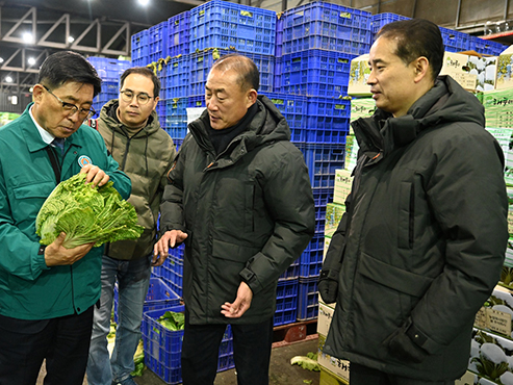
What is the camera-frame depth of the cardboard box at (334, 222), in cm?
321.7
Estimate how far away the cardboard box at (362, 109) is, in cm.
303.3
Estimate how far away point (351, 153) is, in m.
3.143
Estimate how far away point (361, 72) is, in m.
3.100
